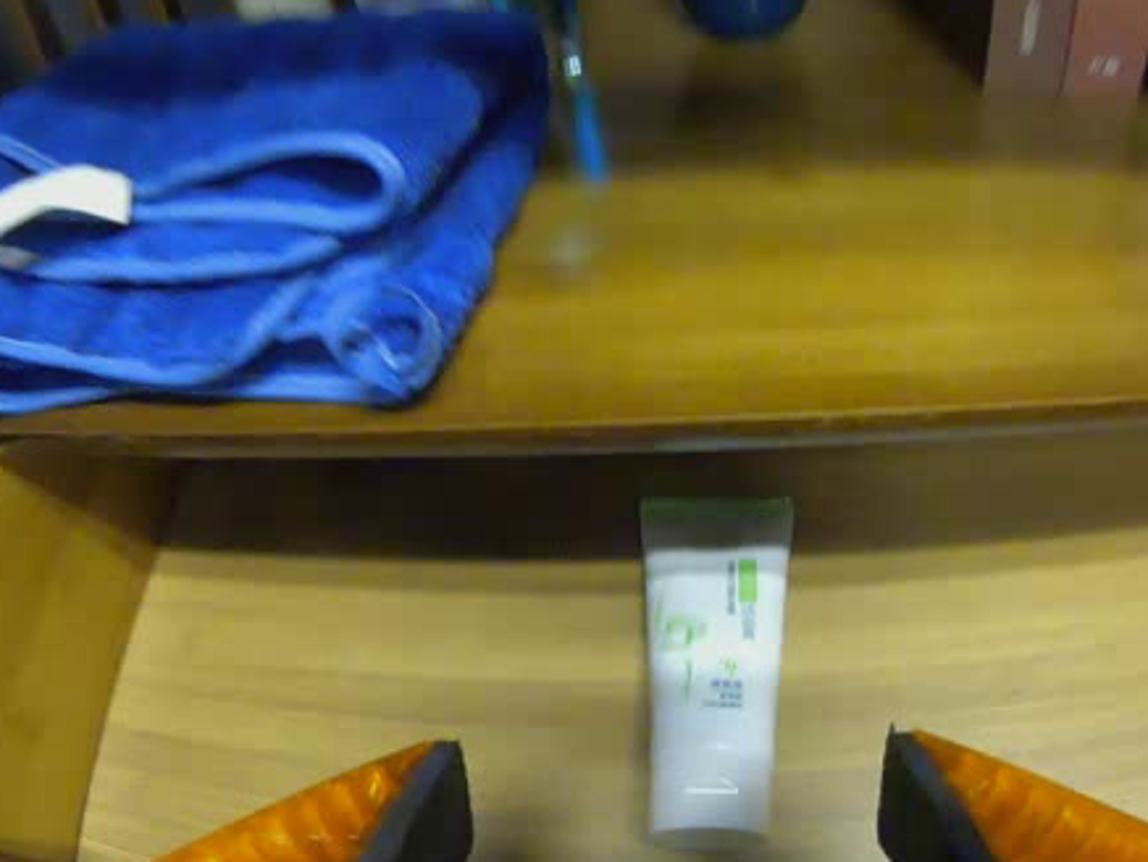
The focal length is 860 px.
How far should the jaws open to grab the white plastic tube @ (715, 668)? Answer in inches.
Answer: 1.6 inches
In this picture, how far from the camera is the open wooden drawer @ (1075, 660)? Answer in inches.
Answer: 10.0 inches
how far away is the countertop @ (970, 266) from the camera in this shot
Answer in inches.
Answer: 9.2 inches
